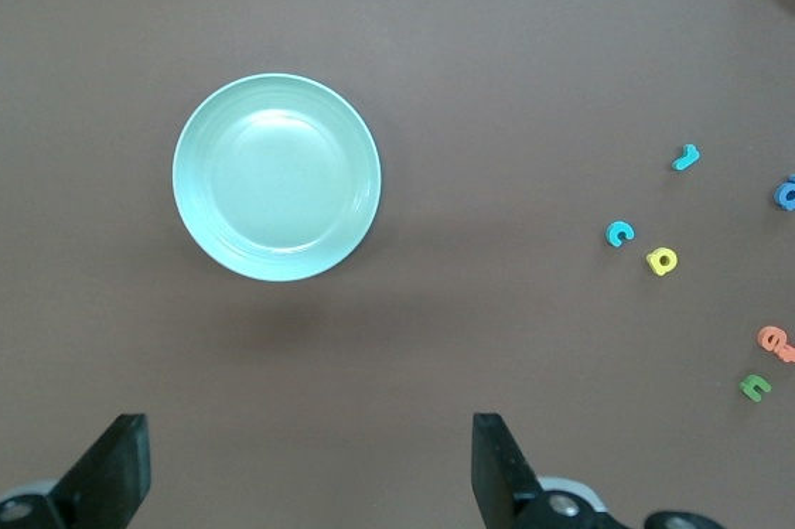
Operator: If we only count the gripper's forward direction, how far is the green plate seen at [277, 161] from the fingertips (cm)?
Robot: 38.2 cm
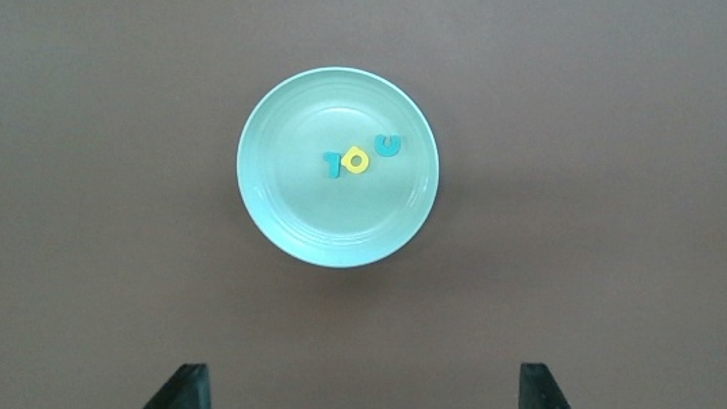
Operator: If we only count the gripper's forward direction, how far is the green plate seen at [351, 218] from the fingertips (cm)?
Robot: 37.5 cm
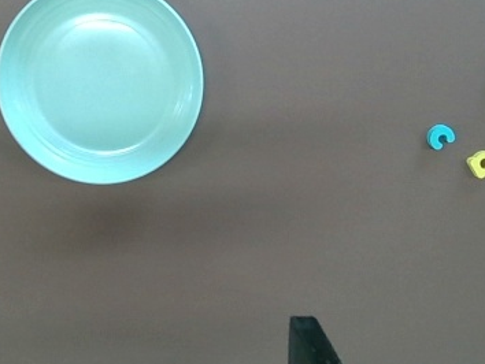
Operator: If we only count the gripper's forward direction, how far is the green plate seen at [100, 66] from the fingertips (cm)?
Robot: 36.8 cm
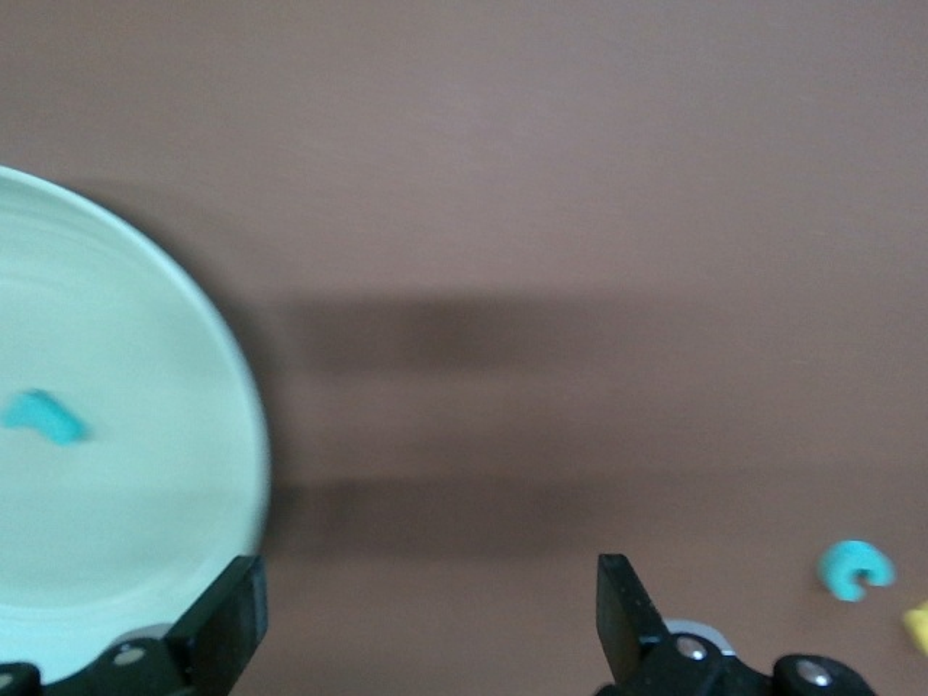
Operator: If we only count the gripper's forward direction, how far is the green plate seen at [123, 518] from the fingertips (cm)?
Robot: 5.7 cm
